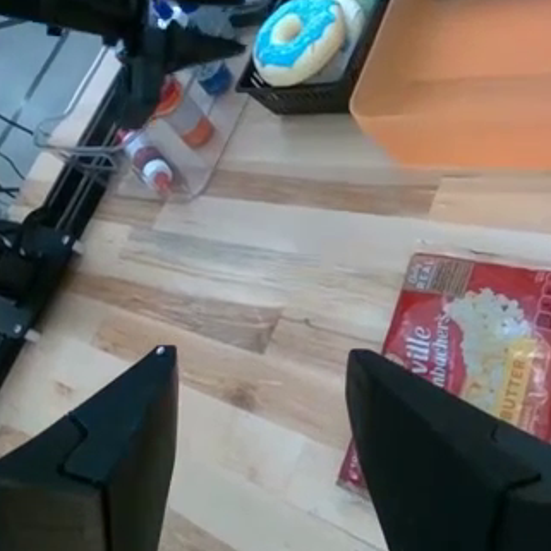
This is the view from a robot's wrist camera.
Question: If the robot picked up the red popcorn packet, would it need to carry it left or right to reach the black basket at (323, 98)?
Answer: left

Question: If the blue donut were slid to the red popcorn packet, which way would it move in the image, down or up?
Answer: down

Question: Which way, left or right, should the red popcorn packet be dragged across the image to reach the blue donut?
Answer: left

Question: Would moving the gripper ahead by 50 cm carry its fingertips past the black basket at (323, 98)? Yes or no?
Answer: yes

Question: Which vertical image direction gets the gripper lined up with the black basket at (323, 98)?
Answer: up

